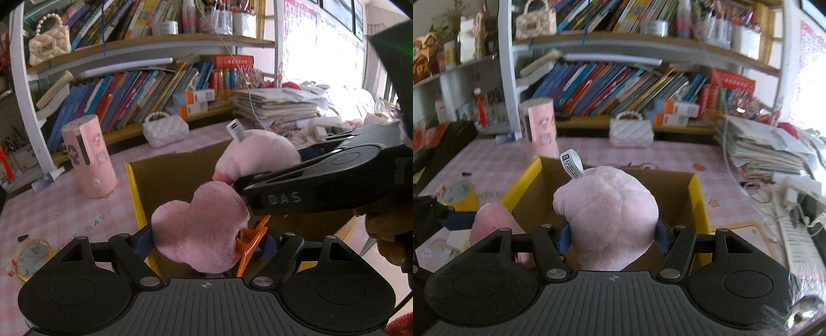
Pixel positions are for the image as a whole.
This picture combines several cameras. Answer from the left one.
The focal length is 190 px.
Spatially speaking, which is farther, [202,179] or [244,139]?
[202,179]

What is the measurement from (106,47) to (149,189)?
1.419 ft

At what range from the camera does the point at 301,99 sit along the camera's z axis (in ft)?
1.788

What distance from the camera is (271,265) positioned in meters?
0.069

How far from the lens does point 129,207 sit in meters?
0.348

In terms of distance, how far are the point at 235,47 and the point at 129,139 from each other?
0.748 metres

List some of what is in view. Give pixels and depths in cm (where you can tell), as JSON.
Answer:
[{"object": "bookshelf", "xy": [145, 90], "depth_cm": 57.2}, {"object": "pink checked tablecloth", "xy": [65, 212], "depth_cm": 33.2}, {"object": "pale plush", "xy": [258, 155], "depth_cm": 15.9}, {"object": "darker pink plush toy", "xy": [198, 230], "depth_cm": 10.7}, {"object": "open cardboard box", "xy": [176, 181], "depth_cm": 29.8}, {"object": "tape roll", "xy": [34, 256]}]

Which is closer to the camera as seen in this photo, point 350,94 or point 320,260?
point 320,260

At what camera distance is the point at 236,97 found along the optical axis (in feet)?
2.229

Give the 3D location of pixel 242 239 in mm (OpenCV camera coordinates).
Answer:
(21, 37, 111)

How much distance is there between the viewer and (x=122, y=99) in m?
0.546

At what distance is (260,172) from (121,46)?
54.7 cm

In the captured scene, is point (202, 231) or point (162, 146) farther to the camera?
point (162, 146)

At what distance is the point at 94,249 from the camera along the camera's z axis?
0.268ft

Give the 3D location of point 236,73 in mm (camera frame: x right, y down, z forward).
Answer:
(126, -461, 751)

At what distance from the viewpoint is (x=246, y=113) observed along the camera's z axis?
0.639 m

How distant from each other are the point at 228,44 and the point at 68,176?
73.7 centimetres

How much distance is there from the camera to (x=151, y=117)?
59.7cm
